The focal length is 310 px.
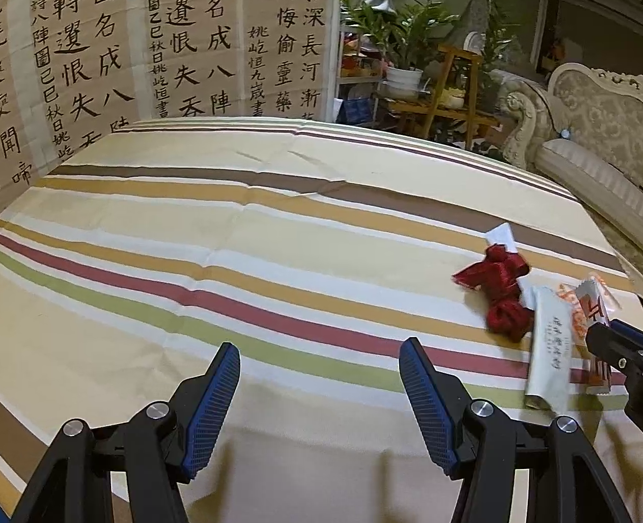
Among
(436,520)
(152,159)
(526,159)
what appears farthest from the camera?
(526,159)

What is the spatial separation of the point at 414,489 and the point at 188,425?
0.336ft

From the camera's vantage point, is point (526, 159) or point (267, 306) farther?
point (526, 159)

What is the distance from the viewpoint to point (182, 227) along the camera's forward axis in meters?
0.23

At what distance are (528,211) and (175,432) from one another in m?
0.36

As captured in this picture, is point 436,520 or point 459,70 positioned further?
point 459,70

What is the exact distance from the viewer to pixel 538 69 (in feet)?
9.88

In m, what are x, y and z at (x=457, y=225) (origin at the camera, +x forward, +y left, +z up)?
(0.252, -0.118, 0.031)

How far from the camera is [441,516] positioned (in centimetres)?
9.5

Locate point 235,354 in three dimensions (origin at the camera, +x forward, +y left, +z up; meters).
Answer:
(0.111, 0.032, -0.035)

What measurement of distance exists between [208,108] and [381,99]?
0.70 m

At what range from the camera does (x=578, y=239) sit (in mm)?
261

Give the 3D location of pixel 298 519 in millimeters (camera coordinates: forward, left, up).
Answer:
(95, 9, -105)

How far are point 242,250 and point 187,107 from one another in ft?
2.49

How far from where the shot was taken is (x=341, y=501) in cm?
10.2

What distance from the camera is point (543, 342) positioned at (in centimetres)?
14.4

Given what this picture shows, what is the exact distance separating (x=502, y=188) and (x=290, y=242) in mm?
268

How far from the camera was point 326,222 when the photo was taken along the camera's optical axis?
0.24 metres

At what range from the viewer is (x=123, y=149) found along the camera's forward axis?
0.36 metres

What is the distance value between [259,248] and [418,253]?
11.3cm

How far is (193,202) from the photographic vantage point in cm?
25.2

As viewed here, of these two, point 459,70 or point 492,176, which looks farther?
point 459,70

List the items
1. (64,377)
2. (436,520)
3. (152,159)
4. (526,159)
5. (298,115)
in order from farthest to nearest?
1. (526,159)
2. (298,115)
3. (152,159)
4. (64,377)
5. (436,520)
